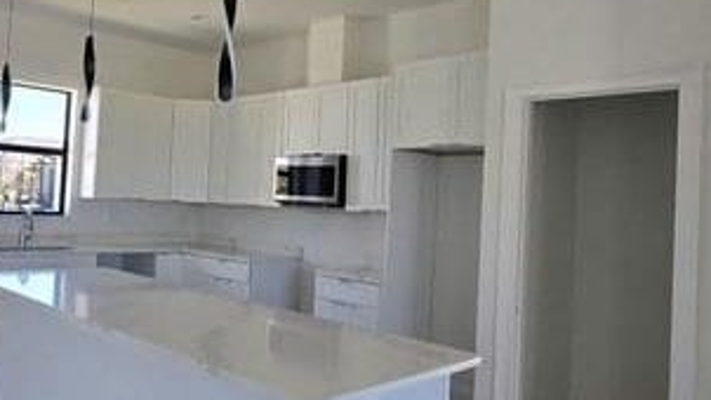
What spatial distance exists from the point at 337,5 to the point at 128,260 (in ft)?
9.62

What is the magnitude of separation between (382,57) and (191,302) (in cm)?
316

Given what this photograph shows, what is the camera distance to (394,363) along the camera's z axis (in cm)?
234

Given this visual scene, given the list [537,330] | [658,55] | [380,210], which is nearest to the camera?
[658,55]

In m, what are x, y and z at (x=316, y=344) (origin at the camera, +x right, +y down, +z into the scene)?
(-0.15, 0.51, 2.52)

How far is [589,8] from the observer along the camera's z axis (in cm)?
351

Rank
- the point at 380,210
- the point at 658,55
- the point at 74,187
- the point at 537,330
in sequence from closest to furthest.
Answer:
the point at 658,55
the point at 537,330
the point at 380,210
the point at 74,187

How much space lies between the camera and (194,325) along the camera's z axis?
106 inches

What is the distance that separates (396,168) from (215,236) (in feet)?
8.94

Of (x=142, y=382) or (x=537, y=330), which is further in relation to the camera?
(x=537, y=330)

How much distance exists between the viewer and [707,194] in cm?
317

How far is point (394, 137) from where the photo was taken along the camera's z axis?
16.2 feet

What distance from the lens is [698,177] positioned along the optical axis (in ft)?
10.4

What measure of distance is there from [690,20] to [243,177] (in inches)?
155

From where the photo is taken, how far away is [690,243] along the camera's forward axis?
3.19 meters

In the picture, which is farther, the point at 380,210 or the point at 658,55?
the point at 380,210

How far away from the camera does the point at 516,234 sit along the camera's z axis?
3.70 m

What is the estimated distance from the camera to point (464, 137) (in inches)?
177

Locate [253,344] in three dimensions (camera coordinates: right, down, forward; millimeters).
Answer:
(-362, 498, 2434)

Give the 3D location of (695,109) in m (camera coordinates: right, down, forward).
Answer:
(1.44, -0.39, 3.16)

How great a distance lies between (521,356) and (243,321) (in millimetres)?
1614

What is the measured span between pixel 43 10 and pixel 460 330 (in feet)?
14.0

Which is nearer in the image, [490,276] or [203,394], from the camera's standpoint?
[203,394]
